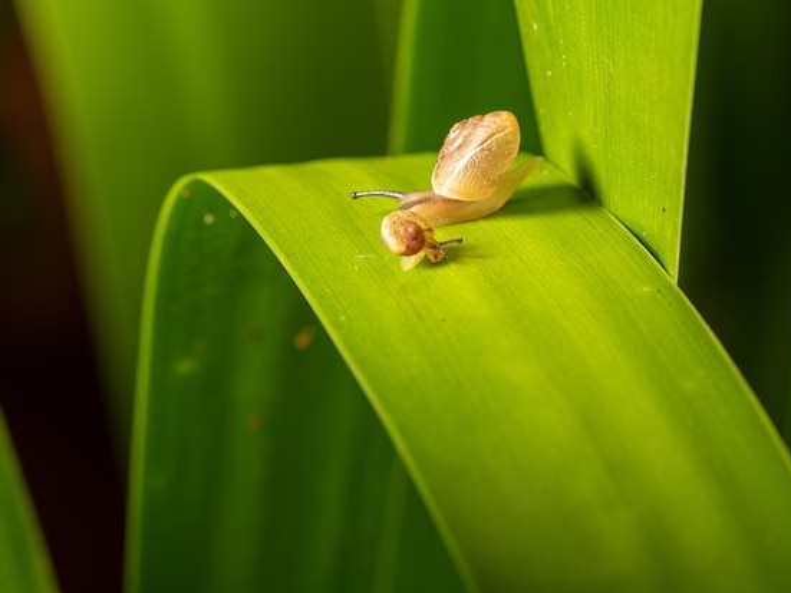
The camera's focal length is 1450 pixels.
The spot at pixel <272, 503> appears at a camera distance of 16.1 cm.
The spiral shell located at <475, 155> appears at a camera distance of 14.5 cm.
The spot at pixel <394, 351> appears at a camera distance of 11.9 cm.
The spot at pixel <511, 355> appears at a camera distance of 12.0 cm.
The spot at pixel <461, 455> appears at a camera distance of 11.2 cm.
